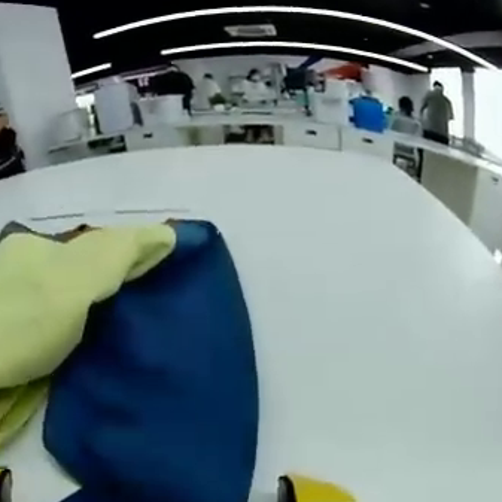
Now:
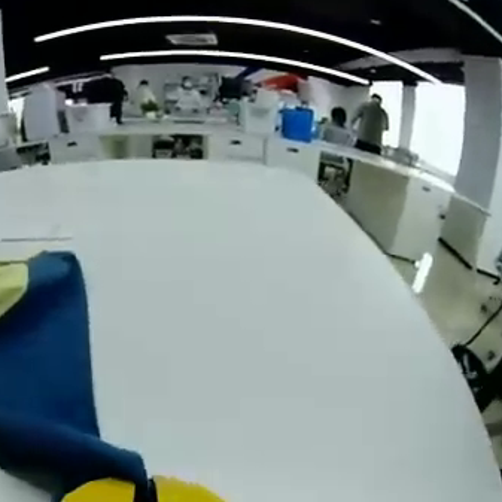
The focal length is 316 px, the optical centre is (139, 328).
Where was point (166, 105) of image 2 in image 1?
[232, 97]
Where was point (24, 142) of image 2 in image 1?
[98, 135]
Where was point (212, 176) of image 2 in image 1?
[300, 161]
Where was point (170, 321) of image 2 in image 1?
[318, 282]
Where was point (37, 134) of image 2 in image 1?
[111, 127]
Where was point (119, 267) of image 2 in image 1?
[252, 235]
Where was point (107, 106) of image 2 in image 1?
[180, 98]
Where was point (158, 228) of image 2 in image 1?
[276, 203]
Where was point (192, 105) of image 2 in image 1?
[259, 96]
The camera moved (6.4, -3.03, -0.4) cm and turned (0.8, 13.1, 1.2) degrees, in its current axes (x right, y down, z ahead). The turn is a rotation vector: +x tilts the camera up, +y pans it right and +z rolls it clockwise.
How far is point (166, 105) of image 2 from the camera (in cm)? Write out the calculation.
Same point in image 1: (232, 97)
Lens distortion: too large to triangulate
Depth by eye ~ 429.9 cm
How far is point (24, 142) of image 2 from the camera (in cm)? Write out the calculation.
Same point in image 1: (98, 135)
Lens distortion: too large to triangulate
Depth by eye ~ 205.4 cm
